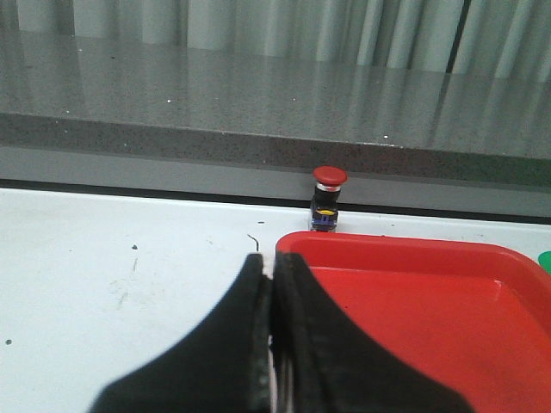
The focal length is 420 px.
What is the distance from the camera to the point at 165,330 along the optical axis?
0.34m

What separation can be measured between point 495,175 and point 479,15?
757mm

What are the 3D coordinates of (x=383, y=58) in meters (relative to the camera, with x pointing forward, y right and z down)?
(1.177, 0.298, -0.359)

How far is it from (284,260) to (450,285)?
0.38m

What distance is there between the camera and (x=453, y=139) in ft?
1.89

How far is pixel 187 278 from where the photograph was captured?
40.8 cm

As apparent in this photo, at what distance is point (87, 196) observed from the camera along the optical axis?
0.53 meters

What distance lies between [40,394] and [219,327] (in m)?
0.28

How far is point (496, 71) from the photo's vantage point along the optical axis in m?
1.17

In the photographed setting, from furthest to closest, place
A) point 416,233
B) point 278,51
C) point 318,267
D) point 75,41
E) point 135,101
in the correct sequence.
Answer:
point 278,51 → point 75,41 → point 135,101 → point 416,233 → point 318,267

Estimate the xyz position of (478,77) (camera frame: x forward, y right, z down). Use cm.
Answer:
(116.7, 55.4, -30.3)

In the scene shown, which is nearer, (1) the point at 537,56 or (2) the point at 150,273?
(2) the point at 150,273

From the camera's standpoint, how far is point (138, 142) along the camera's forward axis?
517 millimetres

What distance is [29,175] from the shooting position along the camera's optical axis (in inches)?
21.33

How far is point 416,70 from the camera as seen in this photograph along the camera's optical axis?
1.16m

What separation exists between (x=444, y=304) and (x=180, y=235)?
28.3cm

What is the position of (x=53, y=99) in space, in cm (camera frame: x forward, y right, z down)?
(56.2, -29.4, -11.6)

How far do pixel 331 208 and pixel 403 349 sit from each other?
0.18 metres

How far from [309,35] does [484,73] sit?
50.3 cm

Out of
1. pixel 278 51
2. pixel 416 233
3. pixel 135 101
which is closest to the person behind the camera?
pixel 416 233

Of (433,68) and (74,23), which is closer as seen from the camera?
(74,23)

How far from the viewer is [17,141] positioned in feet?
1.68

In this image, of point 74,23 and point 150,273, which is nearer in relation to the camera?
point 150,273
